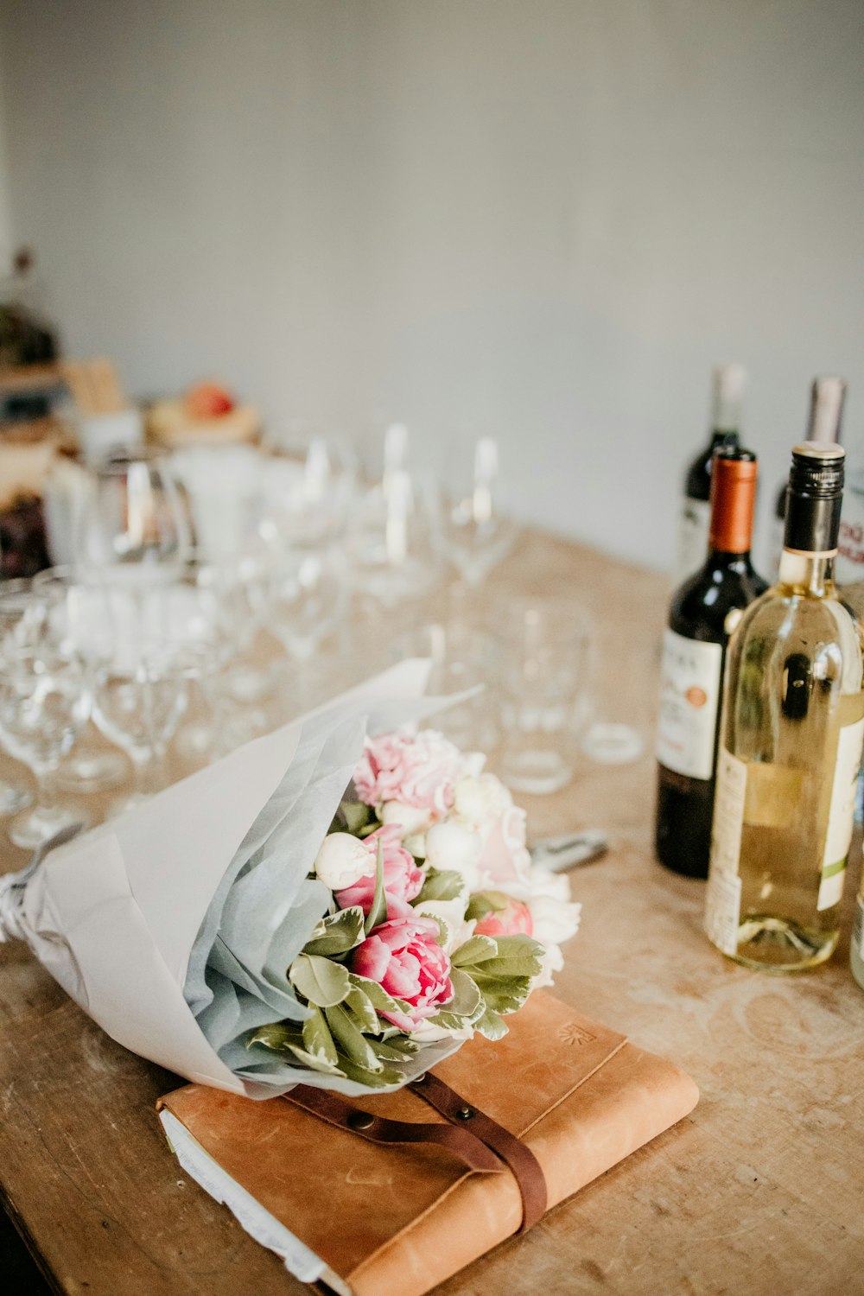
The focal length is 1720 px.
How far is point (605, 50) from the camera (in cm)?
181.1
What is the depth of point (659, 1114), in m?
0.976
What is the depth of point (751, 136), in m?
1.665
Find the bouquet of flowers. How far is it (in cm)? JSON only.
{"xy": [419, 914], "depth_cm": 97.9}
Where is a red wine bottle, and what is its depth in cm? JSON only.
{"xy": [702, 669], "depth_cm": 114.5}
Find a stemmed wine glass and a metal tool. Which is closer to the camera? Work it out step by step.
Stemmed wine glass: pixel (135, 554), depth ≈ 159.3 cm
Metal tool: pixel (570, 849), depth ≈ 122.7 cm
Comparison: 122.7 < 159.3
Answer: metal tool
